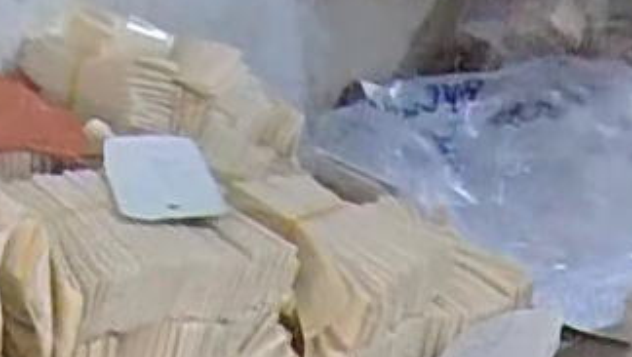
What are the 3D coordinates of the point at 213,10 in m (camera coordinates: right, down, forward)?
(-0.080, -0.130, 0.864)

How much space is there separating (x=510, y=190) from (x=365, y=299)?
0.942 feet

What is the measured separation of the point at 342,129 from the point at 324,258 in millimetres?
237

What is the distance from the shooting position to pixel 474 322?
56.3 cm

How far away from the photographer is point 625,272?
0.727m

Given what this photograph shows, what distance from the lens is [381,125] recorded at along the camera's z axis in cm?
78.1

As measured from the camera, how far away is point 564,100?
81.1 cm

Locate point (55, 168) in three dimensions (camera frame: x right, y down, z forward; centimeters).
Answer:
(-13.4, -0.5, 56.7)

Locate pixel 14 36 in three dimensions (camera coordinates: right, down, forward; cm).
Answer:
(-18.9, -8.9, 69.5)

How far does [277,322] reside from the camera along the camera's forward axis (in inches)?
20.55

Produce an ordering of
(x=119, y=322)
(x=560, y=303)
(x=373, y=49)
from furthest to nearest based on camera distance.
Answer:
1. (x=373, y=49)
2. (x=560, y=303)
3. (x=119, y=322)

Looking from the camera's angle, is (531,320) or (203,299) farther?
(531,320)

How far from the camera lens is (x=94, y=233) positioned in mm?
497

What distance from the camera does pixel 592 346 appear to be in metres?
0.641

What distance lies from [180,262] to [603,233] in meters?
0.389

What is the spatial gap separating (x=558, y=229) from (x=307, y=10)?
0.250 meters

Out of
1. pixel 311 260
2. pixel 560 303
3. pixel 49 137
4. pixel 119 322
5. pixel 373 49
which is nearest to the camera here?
pixel 119 322

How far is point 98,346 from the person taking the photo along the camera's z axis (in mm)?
472

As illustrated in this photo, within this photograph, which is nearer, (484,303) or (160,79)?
(484,303)

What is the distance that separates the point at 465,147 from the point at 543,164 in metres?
0.059

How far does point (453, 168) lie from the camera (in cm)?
77.5

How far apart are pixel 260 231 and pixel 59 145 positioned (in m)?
0.132
